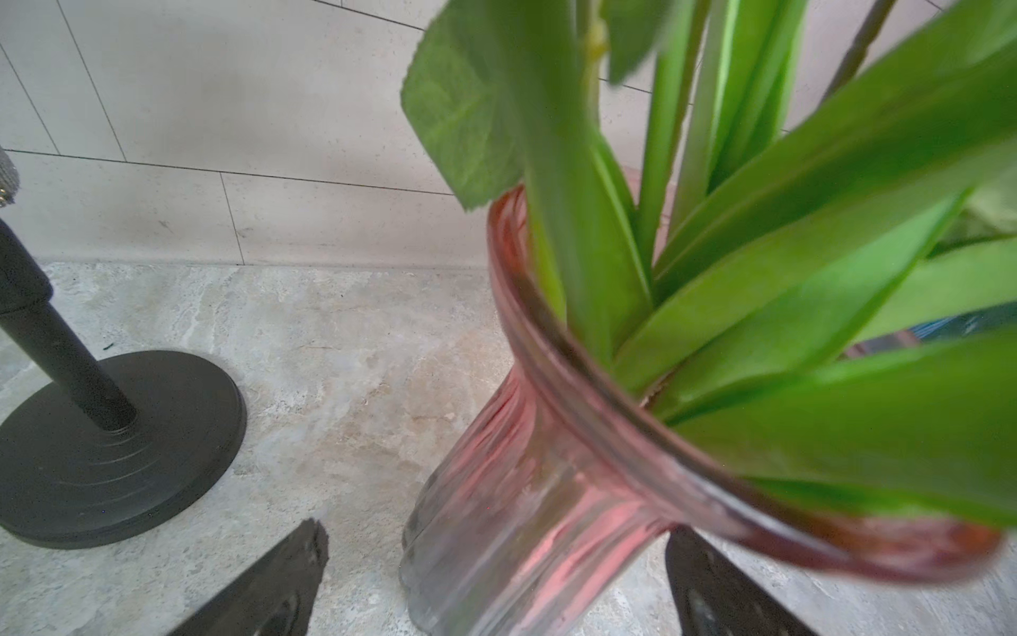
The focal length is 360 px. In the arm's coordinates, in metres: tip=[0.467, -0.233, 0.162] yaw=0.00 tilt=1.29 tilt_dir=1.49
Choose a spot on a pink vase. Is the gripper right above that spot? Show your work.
Pink vase: at (531, 544)
Going straight down, the gripper lands at: (447, 603)
Gap right in the picture ≈ 0.017 m
Gap up in the picture ≈ 0.004 m
Picture right, in the arm's axes = (cos(yaw), sin(yaw)) = (cos(0.00), sin(0.00)) = (1.000, 0.000)
Picture up, in the arm's axes = (-sin(yaw), cos(yaw)) = (0.000, 1.000)
Move = gap right × picture right + gap up × picture up = 0.017 × (1.000, 0.000) + 0.004 × (0.000, 1.000) = (0.017, 0.004) m
Target = tip + move = (0.467, -0.233) + (0.017, 0.004) = (0.484, -0.229) m
Length of the move = √(0.017² + 0.004²) = 0.017 m
Lined up (within 0.02 m)? 0.017 < 0.02, so yes
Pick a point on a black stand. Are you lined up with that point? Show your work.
Black stand: at (122, 440)
Going straight down, the gripper lands at: (447, 603)
Gap right in the picture ≈ -0.185 m
Gap up in the picture ≈ 0.071 m
Picture right, in the arm's axes = (cos(yaw), sin(yaw)) = (cos(0.00), sin(0.00)) = (1.000, 0.000)
Picture up, in the arm's axes = (-sin(yaw), cos(yaw)) = (0.000, 1.000)
Move = gap right × picture right + gap up × picture up = -0.185 × (1.000, 0.000) + 0.071 × (0.000, 1.000) = (-0.185, 0.071) m
Target = tip + move = (0.467, -0.233) + (-0.185, 0.071) = (0.282, -0.162) m
Length of the move = √((-0.185)² + 0.071²) = 0.198 m
Lined up (within 0.02 m)? 0.198 ≥ 0.02, so no
